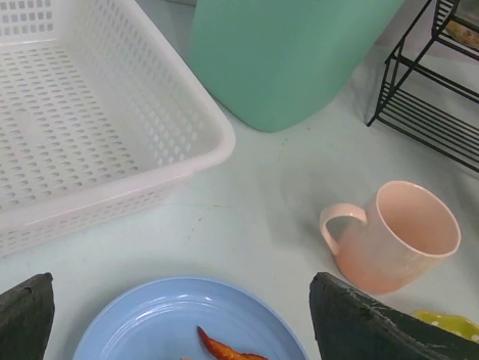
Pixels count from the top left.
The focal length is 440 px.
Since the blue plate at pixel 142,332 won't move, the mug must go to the left in the image to meet it.
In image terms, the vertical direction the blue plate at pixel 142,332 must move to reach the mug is up.
